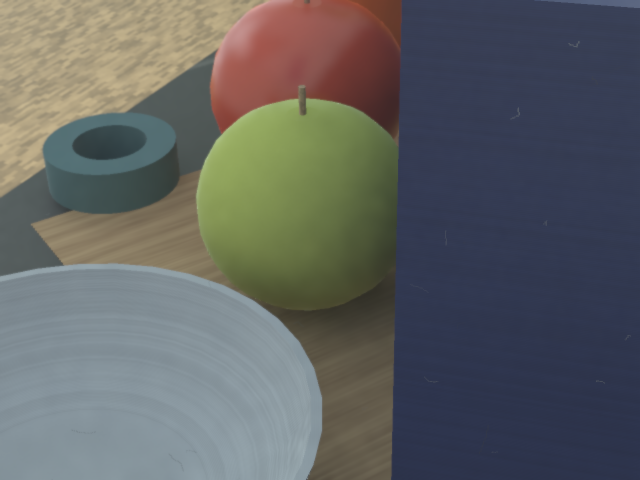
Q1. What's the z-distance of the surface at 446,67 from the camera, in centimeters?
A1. 20.4

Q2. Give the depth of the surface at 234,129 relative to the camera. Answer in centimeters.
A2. 37.9

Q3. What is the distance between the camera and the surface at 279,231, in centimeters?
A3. 35.7

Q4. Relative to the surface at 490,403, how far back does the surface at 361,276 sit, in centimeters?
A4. 12.6

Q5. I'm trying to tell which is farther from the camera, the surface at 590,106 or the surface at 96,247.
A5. surface at 96,247

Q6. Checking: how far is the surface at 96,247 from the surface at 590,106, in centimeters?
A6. 27.6

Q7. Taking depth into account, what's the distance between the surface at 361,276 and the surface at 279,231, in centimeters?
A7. 3.5

